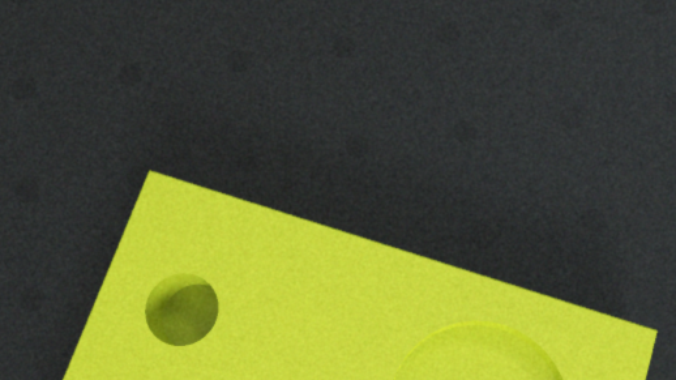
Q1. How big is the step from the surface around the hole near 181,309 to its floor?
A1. 0.018 m

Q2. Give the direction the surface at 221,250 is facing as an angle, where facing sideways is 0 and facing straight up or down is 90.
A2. 90 deg

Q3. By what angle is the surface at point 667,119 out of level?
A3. 0 deg

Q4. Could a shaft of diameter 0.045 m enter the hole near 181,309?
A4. nope

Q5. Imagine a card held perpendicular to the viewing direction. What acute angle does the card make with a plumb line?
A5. 73 deg

